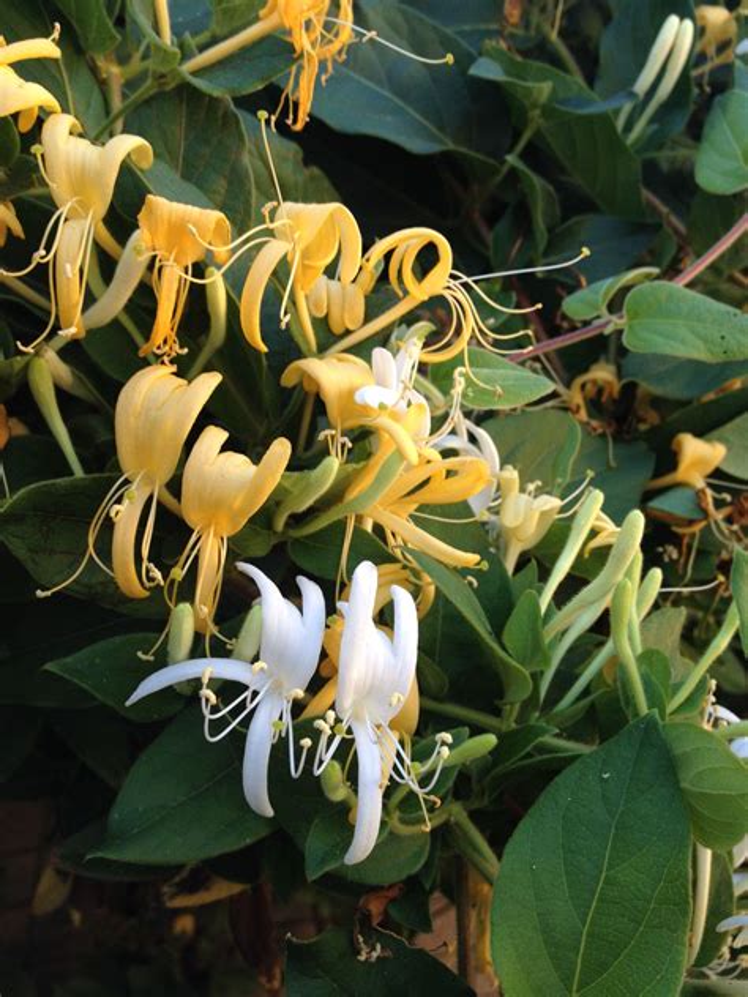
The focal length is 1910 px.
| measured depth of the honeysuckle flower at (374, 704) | 27cm |
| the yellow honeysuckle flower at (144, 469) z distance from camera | 27cm |
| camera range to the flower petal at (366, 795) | 27cm |
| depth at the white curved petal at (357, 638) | 26cm |
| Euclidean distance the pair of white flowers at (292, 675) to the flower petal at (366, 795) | 2cm |
